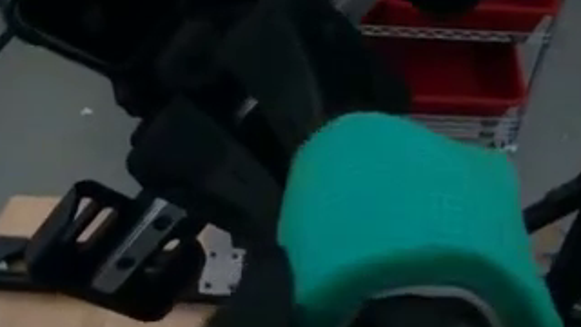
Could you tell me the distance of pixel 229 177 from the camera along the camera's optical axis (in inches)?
6.30

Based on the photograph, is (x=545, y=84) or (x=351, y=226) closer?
(x=351, y=226)

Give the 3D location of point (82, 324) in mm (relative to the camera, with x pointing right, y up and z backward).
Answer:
(-250, -193, -690)

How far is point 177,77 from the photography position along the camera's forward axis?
6.79 inches

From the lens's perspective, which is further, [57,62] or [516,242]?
[57,62]

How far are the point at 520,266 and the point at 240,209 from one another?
3.37 inches

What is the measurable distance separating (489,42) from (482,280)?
2.260 metres

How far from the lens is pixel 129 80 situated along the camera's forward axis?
0.173m

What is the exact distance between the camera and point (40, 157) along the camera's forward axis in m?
2.166

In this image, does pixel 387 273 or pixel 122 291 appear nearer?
pixel 387 273

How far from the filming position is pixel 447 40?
218.3 cm

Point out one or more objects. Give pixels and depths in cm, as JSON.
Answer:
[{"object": "small open-weave roll", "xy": [407, 251], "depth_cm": 8.4}]

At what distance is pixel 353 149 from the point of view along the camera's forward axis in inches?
4.36

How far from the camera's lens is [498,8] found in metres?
1.954

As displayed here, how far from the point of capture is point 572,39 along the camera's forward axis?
334.5 centimetres

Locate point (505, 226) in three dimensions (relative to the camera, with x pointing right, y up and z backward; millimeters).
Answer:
(34, -10, -94)

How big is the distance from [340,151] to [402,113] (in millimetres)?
62
